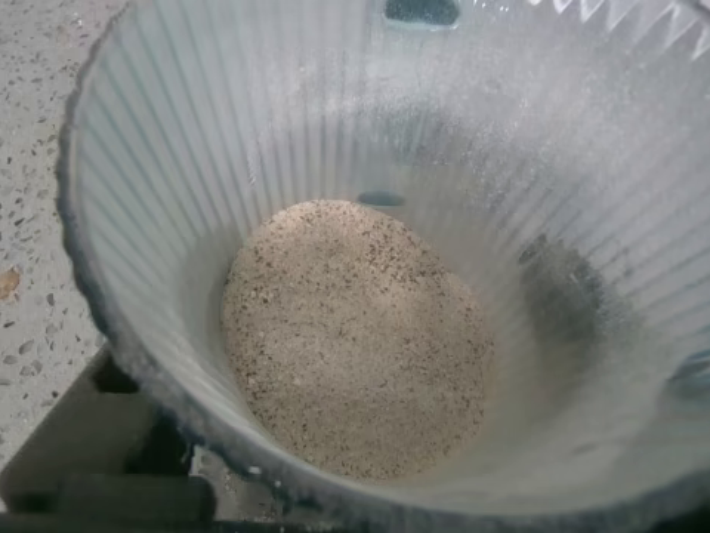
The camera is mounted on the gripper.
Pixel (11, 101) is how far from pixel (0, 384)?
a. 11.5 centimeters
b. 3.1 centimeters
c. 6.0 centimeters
a
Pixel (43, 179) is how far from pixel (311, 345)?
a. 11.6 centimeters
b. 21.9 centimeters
a
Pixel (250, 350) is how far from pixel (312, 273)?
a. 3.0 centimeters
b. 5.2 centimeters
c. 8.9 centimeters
a
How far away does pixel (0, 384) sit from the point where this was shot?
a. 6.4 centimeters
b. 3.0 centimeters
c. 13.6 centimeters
c
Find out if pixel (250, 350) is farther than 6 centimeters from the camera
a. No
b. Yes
b
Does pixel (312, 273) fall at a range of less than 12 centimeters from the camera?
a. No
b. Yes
a
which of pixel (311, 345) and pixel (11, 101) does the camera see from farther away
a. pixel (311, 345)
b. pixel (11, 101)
b
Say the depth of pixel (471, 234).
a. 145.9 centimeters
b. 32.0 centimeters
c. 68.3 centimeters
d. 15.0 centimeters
d
